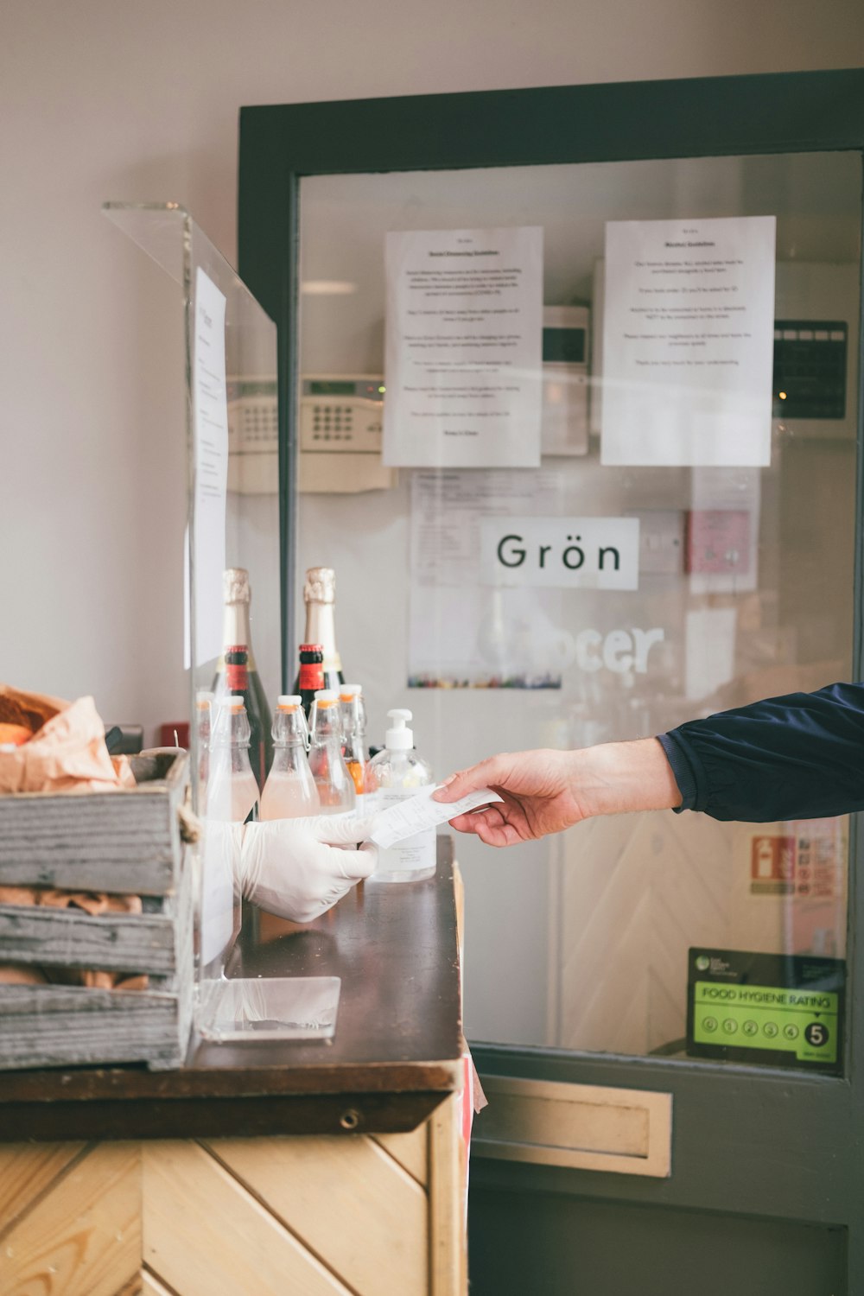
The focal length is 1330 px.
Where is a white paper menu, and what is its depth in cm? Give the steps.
Position in the image: (207, 466)
Endpoints: (200, 267), (207, 660)
Size in pixels = √((207 - 200)² + (660 - 267)²) = 393 px
Actual size ≈ 31.3 cm
Distance = focal length × actual size / size in pixels = 1330 × 31.3 / 393 = 105.9 cm
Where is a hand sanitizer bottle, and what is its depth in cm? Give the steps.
Position in the image: (396, 788)
Endpoints: (397, 710), (407, 881)
Size in pixels = √((407 - 397)² + (881 - 710)²) = 171 px
Actual size ≈ 17.4 cm
Distance = focal length × actual size / size in pixels = 1330 × 17.4 / 171 = 135.3 cm
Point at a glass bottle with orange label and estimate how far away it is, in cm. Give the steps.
Position in the image: (329, 754)
Endpoints: (323, 689), (336, 811)
Size in pixels = √((336 - 323)² + (811 - 689)²) = 123 px
Actual size ≈ 12.4 cm
Distance = focal length × actual size / size in pixels = 1330 × 12.4 / 123 = 134.1 cm
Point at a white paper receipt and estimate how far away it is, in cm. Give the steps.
Position in the image: (424, 814)
Endpoints: (370, 835), (496, 792)
Size in pixels = √((496 - 370)² + (835 - 792)²) = 133 px
Actual size ≈ 12.4 cm
Distance = focal length × actual size / size in pixels = 1330 × 12.4 / 133 = 124.0 cm
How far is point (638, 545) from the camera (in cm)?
170.3
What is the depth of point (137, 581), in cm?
182.7
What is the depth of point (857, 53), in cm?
165.5
